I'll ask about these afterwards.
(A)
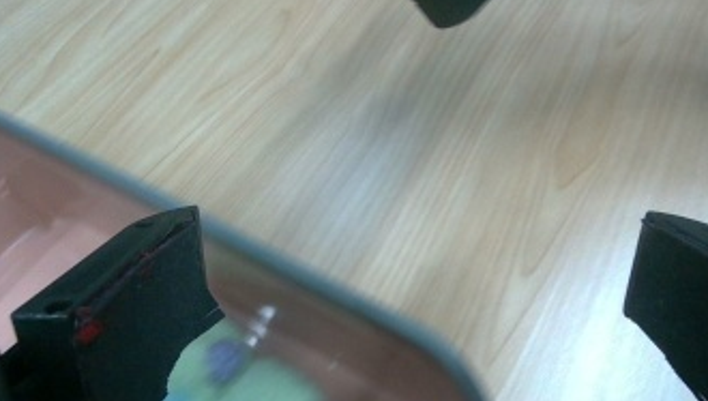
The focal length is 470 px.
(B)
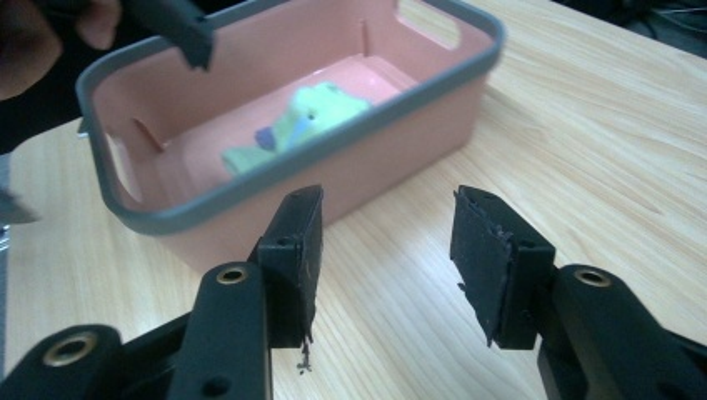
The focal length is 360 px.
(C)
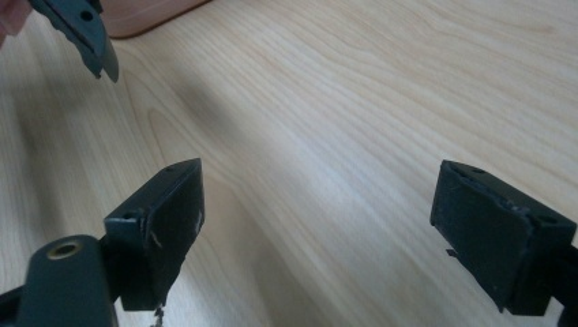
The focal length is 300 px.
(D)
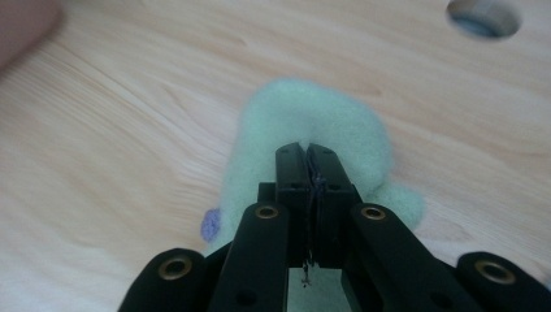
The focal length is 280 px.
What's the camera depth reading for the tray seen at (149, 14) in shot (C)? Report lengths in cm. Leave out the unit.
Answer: 22.1
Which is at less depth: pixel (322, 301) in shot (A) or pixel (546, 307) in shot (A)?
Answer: pixel (322, 301) in shot (A)
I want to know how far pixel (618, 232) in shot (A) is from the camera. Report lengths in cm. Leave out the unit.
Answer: 24.1
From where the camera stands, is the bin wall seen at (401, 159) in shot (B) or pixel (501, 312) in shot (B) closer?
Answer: pixel (501, 312) in shot (B)
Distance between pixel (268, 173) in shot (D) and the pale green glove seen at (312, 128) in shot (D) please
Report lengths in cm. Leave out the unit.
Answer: 3.2
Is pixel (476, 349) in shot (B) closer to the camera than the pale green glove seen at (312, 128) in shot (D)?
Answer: No
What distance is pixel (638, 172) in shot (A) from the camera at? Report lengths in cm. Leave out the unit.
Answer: 25.9
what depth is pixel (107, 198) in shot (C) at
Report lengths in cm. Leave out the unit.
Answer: 14.9
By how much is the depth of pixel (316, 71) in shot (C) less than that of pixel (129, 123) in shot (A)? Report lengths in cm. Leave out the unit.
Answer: 11.9
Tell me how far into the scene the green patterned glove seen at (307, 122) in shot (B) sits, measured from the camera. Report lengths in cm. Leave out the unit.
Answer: 26.3
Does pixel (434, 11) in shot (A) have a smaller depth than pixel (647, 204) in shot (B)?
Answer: Yes
